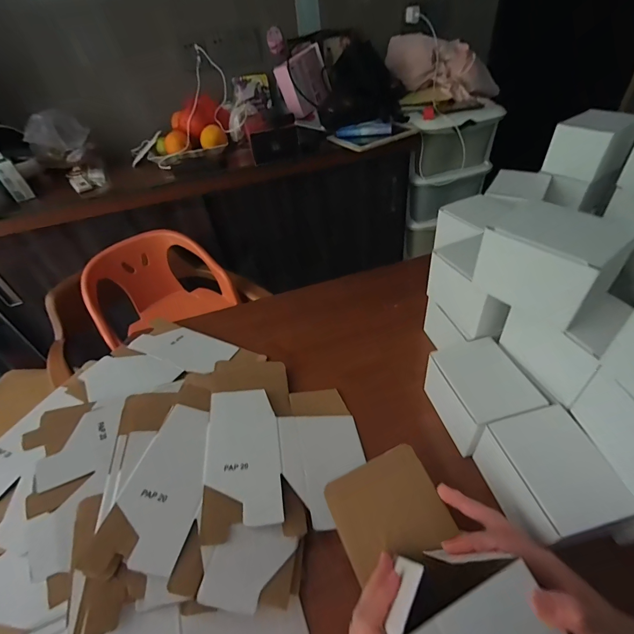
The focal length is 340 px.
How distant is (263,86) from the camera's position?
117.9 cm

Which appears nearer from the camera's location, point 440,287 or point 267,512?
point 267,512

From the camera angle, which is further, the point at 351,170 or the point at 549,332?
the point at 351,170

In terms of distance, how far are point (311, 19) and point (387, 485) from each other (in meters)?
1.404

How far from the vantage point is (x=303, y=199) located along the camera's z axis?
4.120 ft

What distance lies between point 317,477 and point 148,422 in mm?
227

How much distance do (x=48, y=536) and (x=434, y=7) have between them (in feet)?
5.490

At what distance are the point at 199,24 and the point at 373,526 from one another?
1.418 m

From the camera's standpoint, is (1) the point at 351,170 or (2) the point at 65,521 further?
(1) the point at 351,170

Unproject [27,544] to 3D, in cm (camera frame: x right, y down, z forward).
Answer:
(-28.7, 22.5, 33.9)

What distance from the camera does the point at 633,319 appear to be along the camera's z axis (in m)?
0.283

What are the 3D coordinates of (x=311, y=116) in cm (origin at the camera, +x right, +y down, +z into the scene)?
(-1.9, -67.2, 114.8)

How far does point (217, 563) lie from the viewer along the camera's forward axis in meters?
0.328

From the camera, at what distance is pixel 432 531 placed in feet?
1.111

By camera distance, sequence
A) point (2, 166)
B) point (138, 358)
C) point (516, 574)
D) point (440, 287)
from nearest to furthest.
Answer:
point (516, 574), point (440, 287), point (138, 358), point (2, 166)

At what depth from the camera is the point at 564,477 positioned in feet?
1.127

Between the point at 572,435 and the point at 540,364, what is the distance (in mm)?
81

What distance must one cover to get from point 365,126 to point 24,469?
117.2 centimetres

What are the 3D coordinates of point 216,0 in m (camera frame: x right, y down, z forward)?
(-0.304, -0.960, 1.045)

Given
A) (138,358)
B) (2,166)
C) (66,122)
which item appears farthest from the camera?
(66,122)

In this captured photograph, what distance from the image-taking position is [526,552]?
0.932 ft

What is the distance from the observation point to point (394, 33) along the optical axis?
4.087 ft

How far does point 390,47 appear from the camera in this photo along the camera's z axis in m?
1.228
